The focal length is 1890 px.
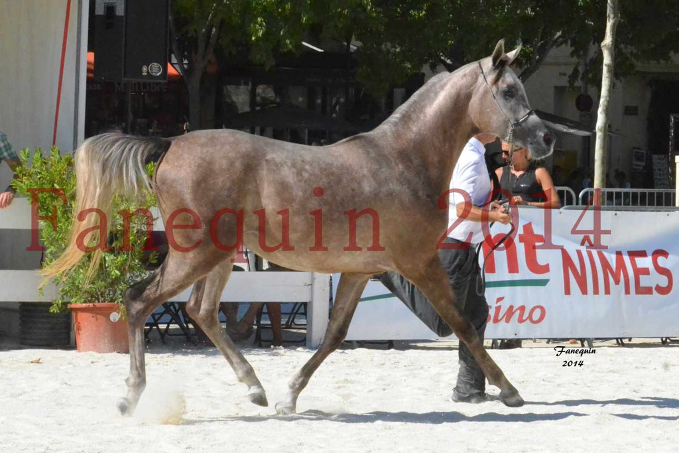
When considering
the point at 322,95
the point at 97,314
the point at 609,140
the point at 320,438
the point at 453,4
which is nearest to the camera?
the point at 320,438

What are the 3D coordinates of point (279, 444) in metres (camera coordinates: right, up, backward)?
(-0.30, -1.10, -9.54)

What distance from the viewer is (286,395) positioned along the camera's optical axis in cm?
1153

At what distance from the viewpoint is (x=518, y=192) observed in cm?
1725

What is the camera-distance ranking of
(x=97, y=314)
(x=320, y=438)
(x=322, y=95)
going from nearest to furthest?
(x=320, y=438), (x=97, y=314), (x=322, y=95)

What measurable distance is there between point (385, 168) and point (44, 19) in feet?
25.2

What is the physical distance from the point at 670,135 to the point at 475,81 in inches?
1483

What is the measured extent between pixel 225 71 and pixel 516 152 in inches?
880

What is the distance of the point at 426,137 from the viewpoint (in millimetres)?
11398

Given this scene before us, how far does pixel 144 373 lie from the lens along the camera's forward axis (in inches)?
430

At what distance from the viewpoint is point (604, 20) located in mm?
34906

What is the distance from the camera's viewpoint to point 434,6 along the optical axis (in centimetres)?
3353

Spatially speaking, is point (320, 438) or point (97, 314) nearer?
point (320, 438)

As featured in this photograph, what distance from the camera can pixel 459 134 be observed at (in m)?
11.6

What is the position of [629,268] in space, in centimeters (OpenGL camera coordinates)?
(271, -40, -1772)

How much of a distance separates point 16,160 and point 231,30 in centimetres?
1756

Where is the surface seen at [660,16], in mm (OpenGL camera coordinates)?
(5806, 3799, -34219)

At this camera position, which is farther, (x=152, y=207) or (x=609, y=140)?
(x=609, y=140)

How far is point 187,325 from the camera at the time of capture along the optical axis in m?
18.2

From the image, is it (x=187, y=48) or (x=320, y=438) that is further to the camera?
(x=187, y=48)

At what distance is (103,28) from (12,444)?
10186 millimetres

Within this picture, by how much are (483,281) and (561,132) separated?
25542mm

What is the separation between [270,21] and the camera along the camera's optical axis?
30.6 m
